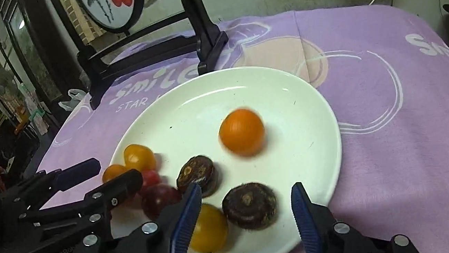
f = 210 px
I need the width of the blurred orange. 4.4cm
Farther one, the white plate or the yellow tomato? The white plate
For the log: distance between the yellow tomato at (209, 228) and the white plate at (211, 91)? 19.5cm
